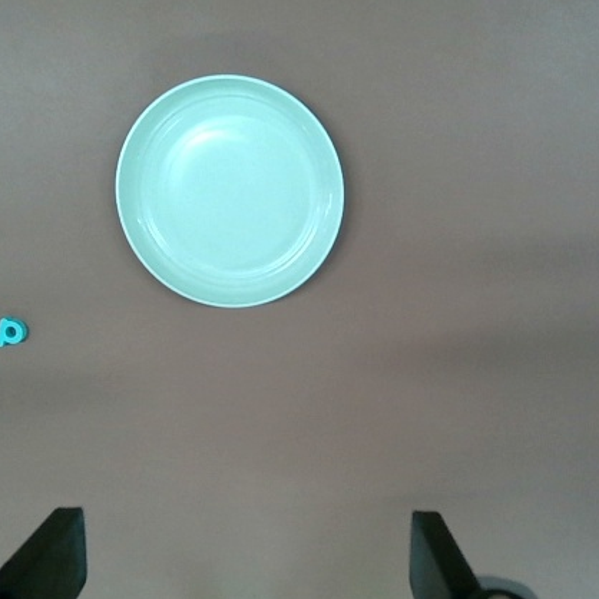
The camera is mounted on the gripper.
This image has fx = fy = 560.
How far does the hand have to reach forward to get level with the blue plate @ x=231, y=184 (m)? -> 0.354
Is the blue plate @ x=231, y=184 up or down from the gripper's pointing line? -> up
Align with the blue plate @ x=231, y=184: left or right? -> left
